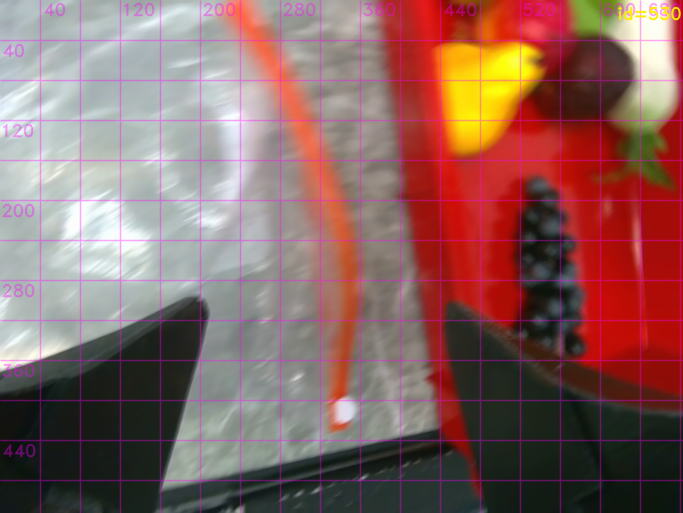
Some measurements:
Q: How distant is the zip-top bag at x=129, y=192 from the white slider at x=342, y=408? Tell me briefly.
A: 7.7 inches
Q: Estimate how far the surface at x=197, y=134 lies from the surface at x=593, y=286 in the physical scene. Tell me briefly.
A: About 14.9 inches.
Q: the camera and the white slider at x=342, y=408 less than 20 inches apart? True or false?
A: true
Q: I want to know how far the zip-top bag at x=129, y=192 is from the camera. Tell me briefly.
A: Approximately 10.1 inches.
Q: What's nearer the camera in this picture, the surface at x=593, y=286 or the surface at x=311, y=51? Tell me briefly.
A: It looks like the surface at x=311, y=51 is nearer.
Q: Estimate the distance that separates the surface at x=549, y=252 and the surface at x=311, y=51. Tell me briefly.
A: It's about 9.3 inches.
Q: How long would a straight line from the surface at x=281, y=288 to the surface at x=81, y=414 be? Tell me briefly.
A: Somewhere around 8.4 inches.
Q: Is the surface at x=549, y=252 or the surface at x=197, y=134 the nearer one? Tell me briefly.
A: The surface at x=197, y=134 sits closer.
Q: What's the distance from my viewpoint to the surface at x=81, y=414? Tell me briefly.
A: It's 3.1 inches away.
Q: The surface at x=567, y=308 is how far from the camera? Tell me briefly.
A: Looks like 13.1 inches.
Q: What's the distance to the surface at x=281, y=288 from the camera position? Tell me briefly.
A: Roughly 11.6 inches from the viewpoint.
